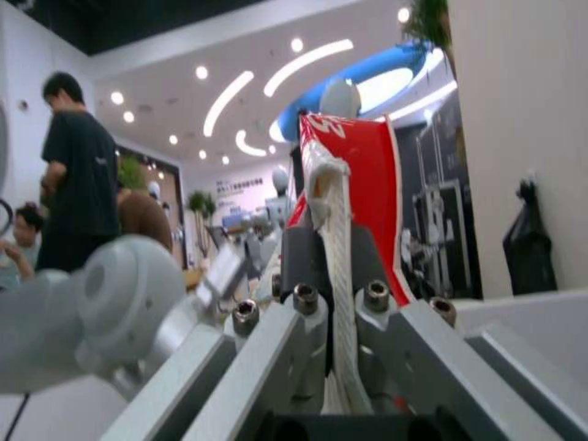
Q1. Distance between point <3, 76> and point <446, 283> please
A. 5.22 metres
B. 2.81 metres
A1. A

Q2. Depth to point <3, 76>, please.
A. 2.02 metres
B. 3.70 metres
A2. B

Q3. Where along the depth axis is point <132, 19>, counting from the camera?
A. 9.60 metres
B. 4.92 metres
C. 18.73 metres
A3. B

